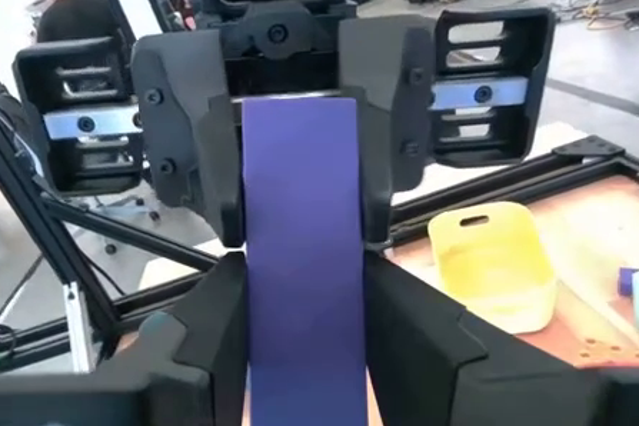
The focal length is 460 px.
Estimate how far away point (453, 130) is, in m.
0.177
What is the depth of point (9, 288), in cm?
296.4
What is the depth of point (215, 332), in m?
0.066
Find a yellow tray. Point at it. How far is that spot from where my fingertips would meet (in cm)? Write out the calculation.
Where the fingertips would meet: pixel (308, 269), depth ≈ 10.9 cm
Yellow tray: pixel (493, 266), depth ≈ 50.8 cm
Forward = object depth - fingertip depth = 50.8 - 10.9 = 39.9 cm
Right of the fingertips ≈ 24.5 cm
Down from the fingertips ≈ 6.5 cm
Total distance = sqrt(forward^2 + right^2 + down^2) = sqrt(39.9^2 + 24.5^2 + 6.5^2) = 47.3 cm
